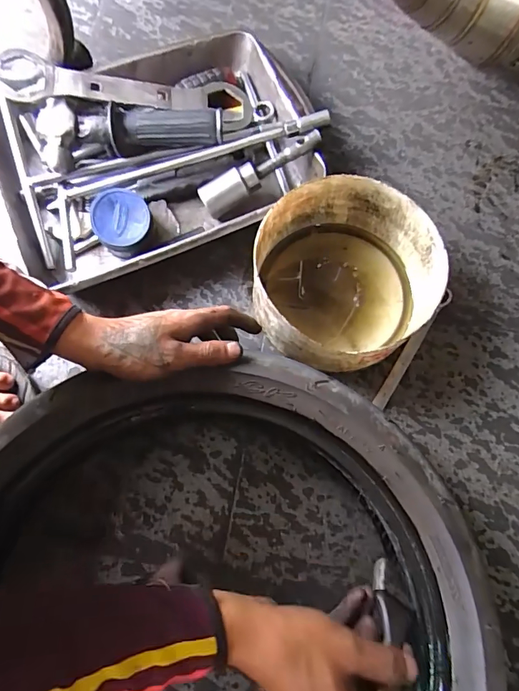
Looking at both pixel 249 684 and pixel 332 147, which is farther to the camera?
pixel 332 147

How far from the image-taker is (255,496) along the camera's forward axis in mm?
412

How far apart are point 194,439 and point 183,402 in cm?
8.0

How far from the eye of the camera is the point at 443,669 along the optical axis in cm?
30.7

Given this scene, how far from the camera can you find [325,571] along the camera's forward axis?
1.293 feet

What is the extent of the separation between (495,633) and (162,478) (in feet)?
1.001

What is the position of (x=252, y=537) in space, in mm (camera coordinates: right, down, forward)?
(-7, 188, 401)

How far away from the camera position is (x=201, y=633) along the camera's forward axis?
0.249 metres

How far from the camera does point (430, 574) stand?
0.328 metres

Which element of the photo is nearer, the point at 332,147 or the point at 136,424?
the point at 136,424

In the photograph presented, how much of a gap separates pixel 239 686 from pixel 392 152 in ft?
1.938

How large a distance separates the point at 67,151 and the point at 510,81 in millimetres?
541

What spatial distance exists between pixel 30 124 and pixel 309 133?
314mm

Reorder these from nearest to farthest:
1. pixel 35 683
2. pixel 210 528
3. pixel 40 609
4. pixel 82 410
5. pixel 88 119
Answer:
pixel 35 683 < pixel 40 609 < pixel 82 410 < pixel 210 528 < pixel 88 119

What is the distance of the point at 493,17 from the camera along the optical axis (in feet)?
1.546

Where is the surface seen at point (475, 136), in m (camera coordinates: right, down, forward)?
(0.266, -0.256, 0.542)

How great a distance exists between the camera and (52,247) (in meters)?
0.481

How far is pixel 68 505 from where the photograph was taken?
403 millimetres

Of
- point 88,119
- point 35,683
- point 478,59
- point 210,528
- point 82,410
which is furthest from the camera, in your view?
point 478,59

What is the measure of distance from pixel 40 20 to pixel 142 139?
0.953 feet

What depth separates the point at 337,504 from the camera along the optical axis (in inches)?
16.19

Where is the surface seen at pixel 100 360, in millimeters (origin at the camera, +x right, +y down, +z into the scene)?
(-124, 13, 326)

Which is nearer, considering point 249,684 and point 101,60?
point 249,684
